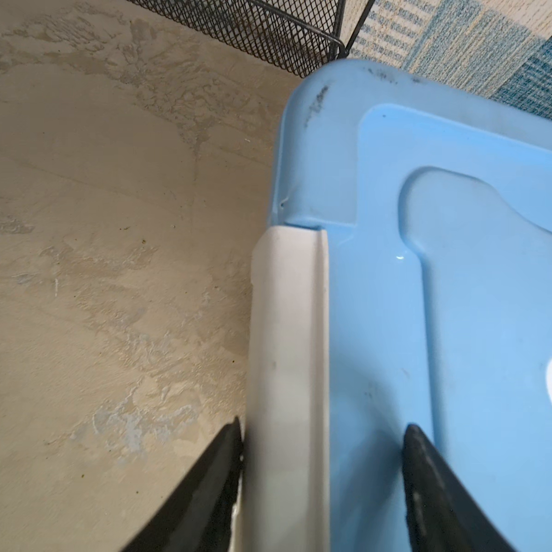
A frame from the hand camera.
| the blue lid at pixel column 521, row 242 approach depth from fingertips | 63 mm. |
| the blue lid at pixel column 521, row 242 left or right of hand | Right. |
